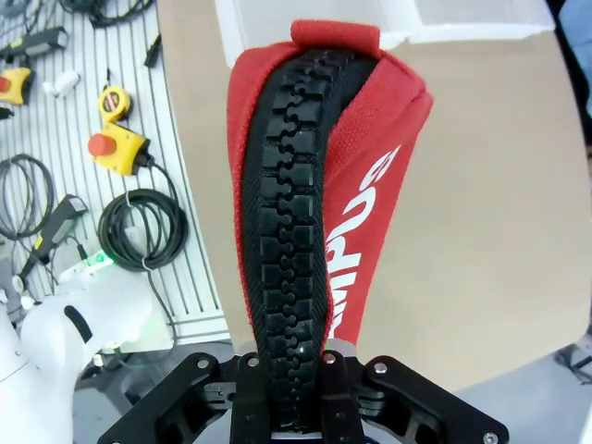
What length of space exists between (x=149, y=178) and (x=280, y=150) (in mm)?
556

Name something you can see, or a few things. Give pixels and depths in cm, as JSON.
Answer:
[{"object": "red zip pouch", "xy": [314, 185], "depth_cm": 7.4}]

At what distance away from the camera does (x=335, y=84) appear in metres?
0.08

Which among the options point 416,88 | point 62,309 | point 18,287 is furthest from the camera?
point 18,287

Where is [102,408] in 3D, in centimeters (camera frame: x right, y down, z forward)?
(-77.5, 71.6, 105.0)

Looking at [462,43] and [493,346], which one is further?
[493,346]

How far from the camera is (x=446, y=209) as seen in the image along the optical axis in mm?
406

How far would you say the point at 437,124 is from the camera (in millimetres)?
390

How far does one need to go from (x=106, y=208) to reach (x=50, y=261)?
8.28 inches

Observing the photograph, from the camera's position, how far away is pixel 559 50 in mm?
355

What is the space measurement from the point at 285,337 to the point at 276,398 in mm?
22

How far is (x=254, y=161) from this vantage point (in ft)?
0.25

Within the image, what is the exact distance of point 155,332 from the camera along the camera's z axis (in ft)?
1.91

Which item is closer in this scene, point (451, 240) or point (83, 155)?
point (451, 240)

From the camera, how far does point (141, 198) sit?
546 mm

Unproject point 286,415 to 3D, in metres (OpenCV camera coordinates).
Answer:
(-0.003, 0.055, 0.089)

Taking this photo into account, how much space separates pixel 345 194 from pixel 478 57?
0.42 meters

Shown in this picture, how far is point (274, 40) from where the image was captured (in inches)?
15.12
